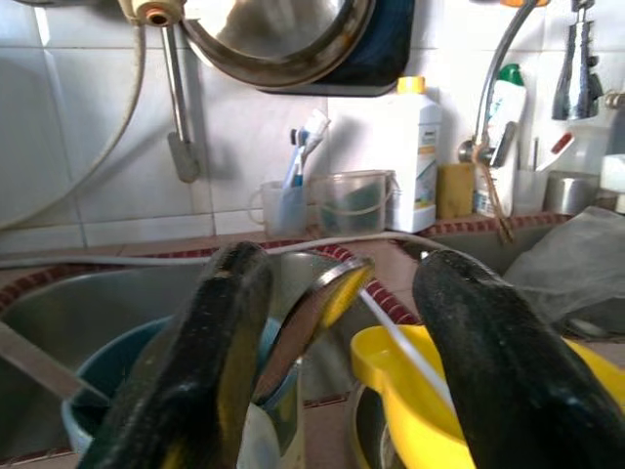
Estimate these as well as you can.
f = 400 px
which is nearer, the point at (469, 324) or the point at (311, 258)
the point at (469, 324)
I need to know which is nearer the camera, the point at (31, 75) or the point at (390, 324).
the point at (390, 324)
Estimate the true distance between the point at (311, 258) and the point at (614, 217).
18.1 inches
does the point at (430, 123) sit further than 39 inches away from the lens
no
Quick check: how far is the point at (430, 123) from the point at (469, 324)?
21.5 inches
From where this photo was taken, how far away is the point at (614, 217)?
22.9 inches
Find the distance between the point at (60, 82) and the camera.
20.6 inches
